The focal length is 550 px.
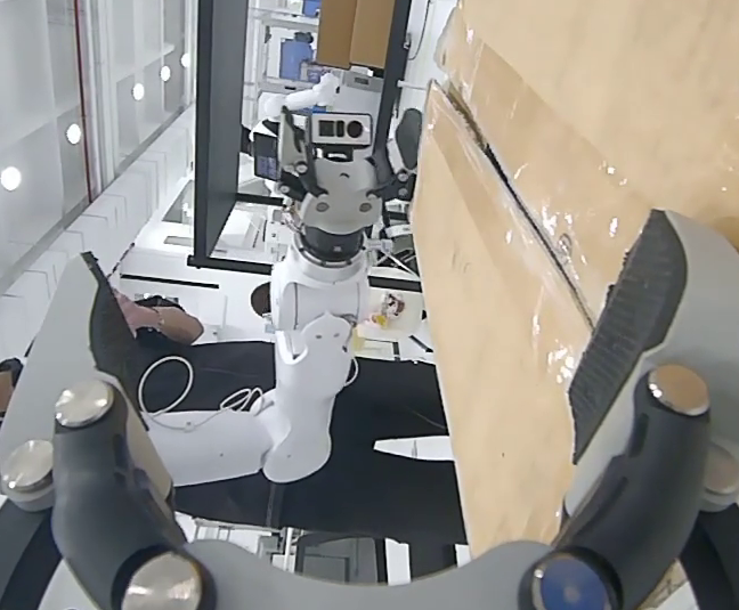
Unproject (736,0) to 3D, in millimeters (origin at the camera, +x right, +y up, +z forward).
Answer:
(63, 50, 81)

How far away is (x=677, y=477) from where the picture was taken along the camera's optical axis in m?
0.07

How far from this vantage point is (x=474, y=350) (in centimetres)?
22.5

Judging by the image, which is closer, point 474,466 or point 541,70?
point 541,70

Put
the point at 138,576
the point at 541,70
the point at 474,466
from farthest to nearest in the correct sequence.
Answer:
the point at 474,466 > the point at 541,70 > the point at 138,576

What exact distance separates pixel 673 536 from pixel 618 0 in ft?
0.37

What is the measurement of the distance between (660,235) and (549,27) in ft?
0.34

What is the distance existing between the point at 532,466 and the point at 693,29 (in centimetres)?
12.4

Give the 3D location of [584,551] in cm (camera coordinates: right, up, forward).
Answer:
(2.4, -2.7, 6.7)

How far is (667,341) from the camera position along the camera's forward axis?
74 mm

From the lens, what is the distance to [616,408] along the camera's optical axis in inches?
3.04

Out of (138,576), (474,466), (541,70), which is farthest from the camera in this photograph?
(474,466)

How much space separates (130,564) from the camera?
0.226ft

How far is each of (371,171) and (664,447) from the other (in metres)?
0.41

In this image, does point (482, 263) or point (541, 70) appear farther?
point (482, 263)

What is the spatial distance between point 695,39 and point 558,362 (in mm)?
91

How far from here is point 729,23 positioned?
83mm

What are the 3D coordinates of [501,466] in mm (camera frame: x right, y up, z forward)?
(43, -53, 191)

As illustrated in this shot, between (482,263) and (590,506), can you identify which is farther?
(482,263)

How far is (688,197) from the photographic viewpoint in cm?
9.8

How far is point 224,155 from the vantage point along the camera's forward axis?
3.531 feet

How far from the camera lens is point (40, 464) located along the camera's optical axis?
0.08 metres
